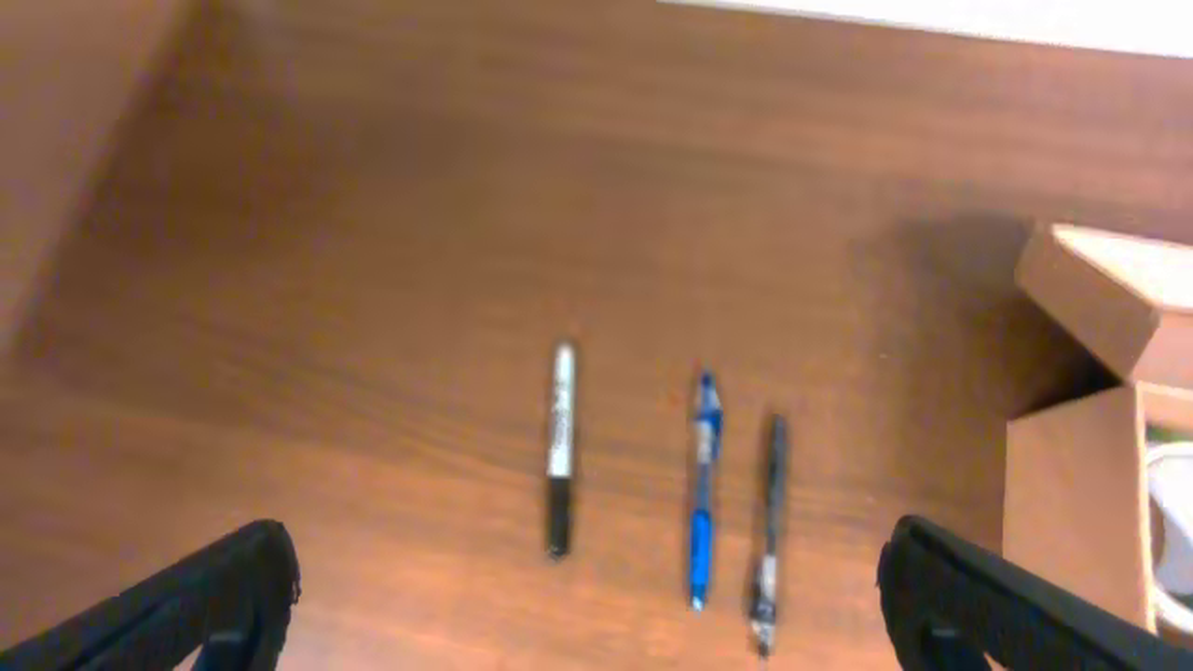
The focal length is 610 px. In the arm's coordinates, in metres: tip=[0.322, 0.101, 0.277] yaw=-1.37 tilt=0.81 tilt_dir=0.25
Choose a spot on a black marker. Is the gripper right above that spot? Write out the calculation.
Black marker: pixel (558, 448)
Where the gripper would land: (620, 560)
Offset right in the image ~ -0.039 m
Offset up in the image ~ 0.067 m
Image right, in the arm's axes = (cos(yaw), sin(yaw)) = (cos(-1.37), sin(-1.37)) = (0.199, -0.980)
Image up, in the arm's axes = (-sin(yaw), cos(yaw)) = (0.980, 0.199)
Move = offset right * image right + offset up * image up = -0.039 * (0.199, -0.980) + 0.067 * (0.980, 0.199) = (0.058, 0.052) m
Goal = tip + move = (0.322, 0.101) + (0.058, 0.052) = (0.380, 0.153) m
Distance to move = sqrt(0.058**2 + 0.052**2) = 0.078 m
Lined up (within 0.02 m)? 0.078 >= 0.02, so no
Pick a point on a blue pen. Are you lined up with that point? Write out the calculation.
Blue pen: pixel (703, 489)
Where the gripper would land: (620, 560)
Offset right in the image ~ 0.052 m
Offset up in the image ~ 0.043 m
Image right, in the arm's axes = (cos(yaw), sin(yaw)) = (cos(-1.37), sin(-1.37)) = (0.199, -0.980)
Image up, in the arm's axes = (-sin(yaw), cos(yaw)) = (0.980, 0.199)
Move = offset right * image right + offset up * image up = 0.052 * (0.199, -0.980) + 0.043 * (0.980, 0.199) = (0.052, -0.042) m
Goal = tip + move = (0.322, 0.101) + (0.052, -0.042) = (0.374, 0.059) m
Distance to move = sqrt(0.052**2 + (-0.042)**2) = 0.067 m
Lined up (within 0.02 m)? 0.067 >= 0.02, so no
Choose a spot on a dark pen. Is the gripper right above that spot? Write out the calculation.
Dark pen: pixel (768, 532)
Where the gripper would land: (620, 560)
Offset right in the image ~ 0.090 m
Offset up in the image ~ 0.016 m
Image right, in the arm's axes = (cos(yaw), sin(yaw)) = (cos(-1.37), sin(-1.37)) = (0.199, -0.980)
Image up, in the arm's axes = (-sin(yaw), cos(yaw)) = (0.980, 0.199)
Move = offset right * image right + offset up * image up = 0.090 * (0.199, -0.980) + 0.016 * (0.980, 0.199) = (0.034, -0.085) m
Goal = tip + move = (0.322, 0.101) + (0.034, -0.085) = (0.356, 0.016) m
Distance to move = sqrt(0.034**2 + (-0.085)**2) = 0.092 m
Lined up (within 0.02 m)? 0.092 >= 0.02, so no
